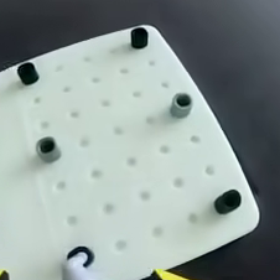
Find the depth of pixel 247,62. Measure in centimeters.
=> 19.4 centimeters
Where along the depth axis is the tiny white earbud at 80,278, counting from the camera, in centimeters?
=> 8.8 centimeters
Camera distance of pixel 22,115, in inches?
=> 6.1 inches
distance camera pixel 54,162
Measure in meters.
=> 0.141 meters
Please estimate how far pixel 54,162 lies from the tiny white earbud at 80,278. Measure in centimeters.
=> 7.1 centimeters
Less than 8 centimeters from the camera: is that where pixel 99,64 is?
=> no
